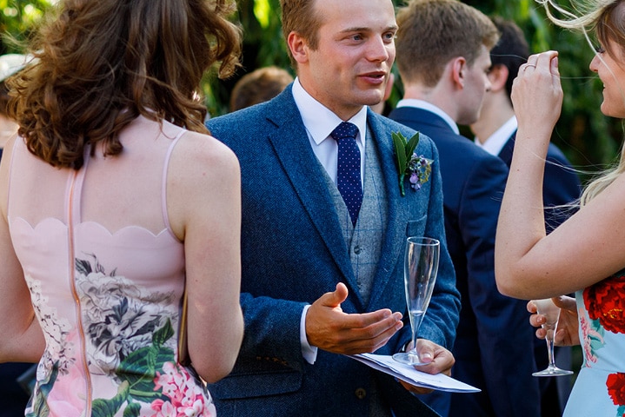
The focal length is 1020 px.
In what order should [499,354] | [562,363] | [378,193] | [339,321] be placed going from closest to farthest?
[339,321], [378,193], [499,354], [562,363]

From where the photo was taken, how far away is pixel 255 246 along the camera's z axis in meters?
2.78

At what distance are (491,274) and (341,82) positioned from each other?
1015 millimetres

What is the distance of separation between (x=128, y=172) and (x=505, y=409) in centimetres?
202

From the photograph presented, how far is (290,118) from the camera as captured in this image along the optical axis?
116 inches

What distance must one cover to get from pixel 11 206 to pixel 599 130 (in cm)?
650

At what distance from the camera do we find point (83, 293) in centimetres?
206

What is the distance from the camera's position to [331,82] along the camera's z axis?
295 centimetres

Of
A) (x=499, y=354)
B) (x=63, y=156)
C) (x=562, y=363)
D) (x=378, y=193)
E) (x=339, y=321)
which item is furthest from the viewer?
(x=562, y=363)

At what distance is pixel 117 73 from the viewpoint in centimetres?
207

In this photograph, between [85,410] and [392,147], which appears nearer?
[85,410]

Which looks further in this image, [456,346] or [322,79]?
[456,346]

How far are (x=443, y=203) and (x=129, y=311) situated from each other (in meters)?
1.71

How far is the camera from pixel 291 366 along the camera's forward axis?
270cm

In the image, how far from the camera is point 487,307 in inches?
142

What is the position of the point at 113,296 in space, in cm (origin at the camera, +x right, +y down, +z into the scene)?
(-40, 18, 205)

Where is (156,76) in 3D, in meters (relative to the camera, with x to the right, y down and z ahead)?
(-0.33, -0.28, 2.11)

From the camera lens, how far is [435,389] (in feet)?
8.38

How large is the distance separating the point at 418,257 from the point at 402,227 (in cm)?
38

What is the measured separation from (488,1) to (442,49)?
206 inches

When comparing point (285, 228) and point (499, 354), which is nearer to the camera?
point (285, 228)

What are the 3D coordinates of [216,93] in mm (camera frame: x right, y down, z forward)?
(-652, -785, 6888)

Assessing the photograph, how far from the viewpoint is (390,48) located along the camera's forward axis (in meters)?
3.02
